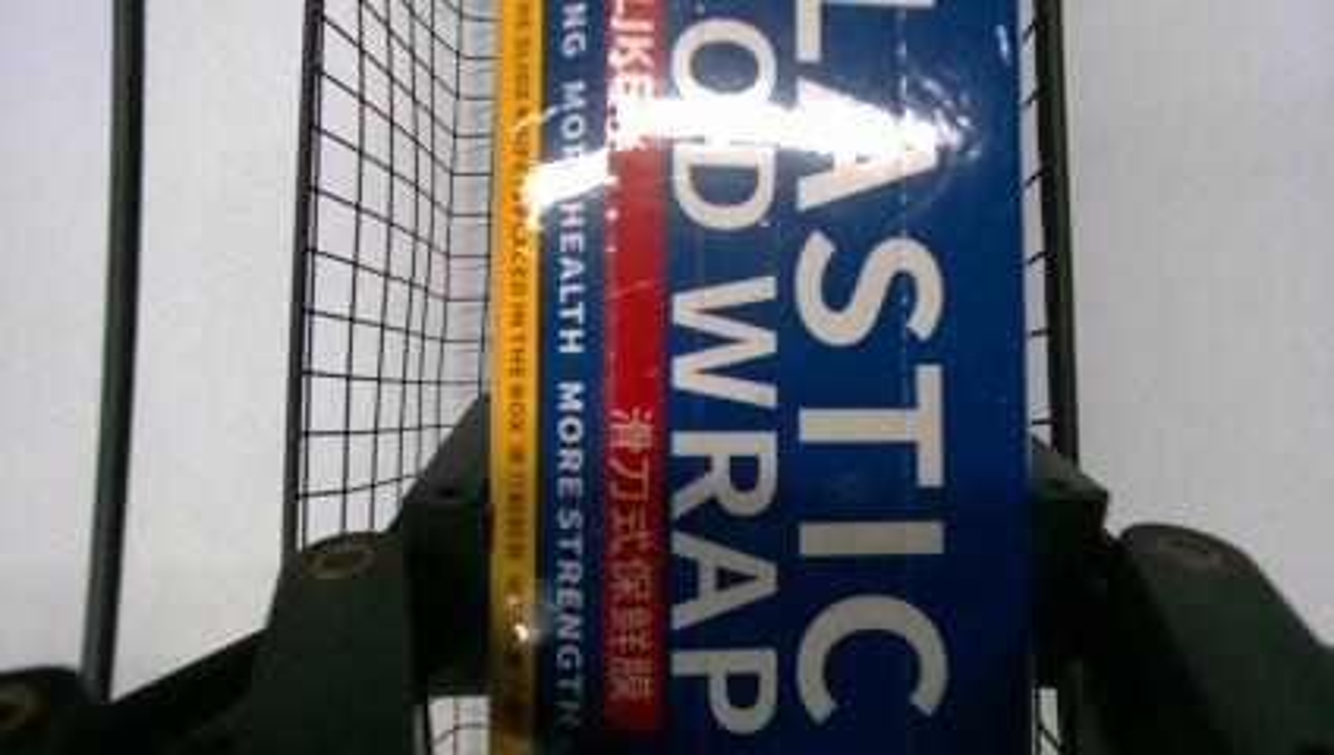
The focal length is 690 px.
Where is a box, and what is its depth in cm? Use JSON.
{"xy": [762, 448], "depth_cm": 5.7}
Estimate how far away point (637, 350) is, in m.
0.057
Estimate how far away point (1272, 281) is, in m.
0.172
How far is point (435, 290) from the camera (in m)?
0.220
